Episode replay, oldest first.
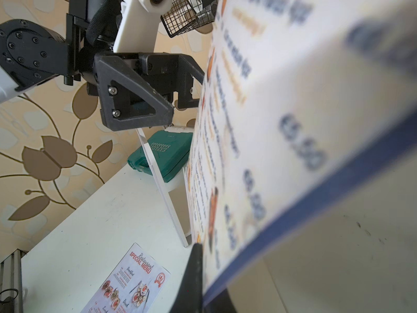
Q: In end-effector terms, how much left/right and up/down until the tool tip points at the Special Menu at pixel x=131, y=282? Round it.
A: About 15 cm to the left and 30 cm down.
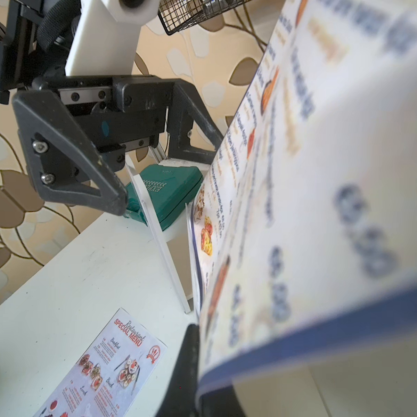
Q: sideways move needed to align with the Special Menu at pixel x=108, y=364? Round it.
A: Roughly 15 cm to the left.
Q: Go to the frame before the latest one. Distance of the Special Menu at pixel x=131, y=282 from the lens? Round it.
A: 37 cm or so.
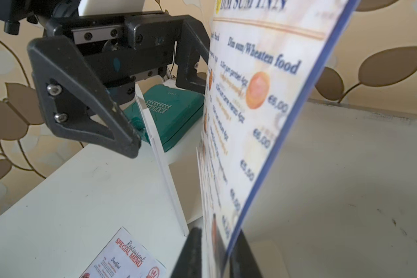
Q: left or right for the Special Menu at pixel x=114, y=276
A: Left, I think.
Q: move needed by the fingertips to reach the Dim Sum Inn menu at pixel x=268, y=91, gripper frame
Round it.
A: The Dim Sum Inn menu at pixel x=268, y=91 is 2 cm to the right, 6 cm up and 0 cm back.
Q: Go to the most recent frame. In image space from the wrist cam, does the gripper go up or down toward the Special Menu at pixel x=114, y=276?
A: Down, as the camera sees it.
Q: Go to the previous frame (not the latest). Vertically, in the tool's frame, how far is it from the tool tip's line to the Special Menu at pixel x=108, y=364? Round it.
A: Jog 30 cm down.
